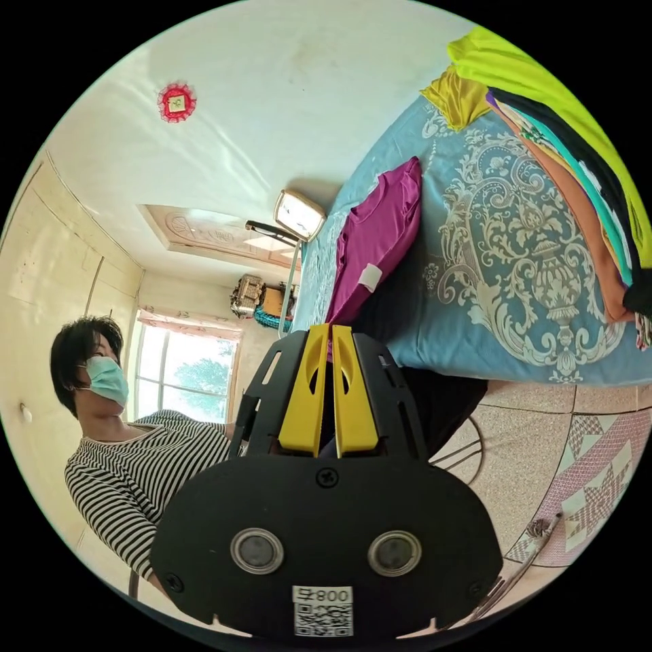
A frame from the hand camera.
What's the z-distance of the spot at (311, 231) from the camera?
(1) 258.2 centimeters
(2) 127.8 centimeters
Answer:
(2) 127.8 centimeters
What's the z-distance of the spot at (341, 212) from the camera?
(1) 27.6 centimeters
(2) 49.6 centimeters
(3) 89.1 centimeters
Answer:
(3) 89.1 centimeters
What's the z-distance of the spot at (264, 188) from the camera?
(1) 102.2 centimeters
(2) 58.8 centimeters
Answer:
(1) 102.2 centimeters
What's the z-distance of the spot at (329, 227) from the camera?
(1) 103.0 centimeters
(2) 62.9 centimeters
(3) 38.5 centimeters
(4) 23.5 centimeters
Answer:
(1) 103.0 centimeters
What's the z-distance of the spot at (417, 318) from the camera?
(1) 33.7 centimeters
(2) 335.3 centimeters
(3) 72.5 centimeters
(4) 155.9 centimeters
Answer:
(1) 33.7 centimeters
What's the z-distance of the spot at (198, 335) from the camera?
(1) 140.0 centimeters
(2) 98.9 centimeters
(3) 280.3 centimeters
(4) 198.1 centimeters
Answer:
(3) 280.3 centimeters
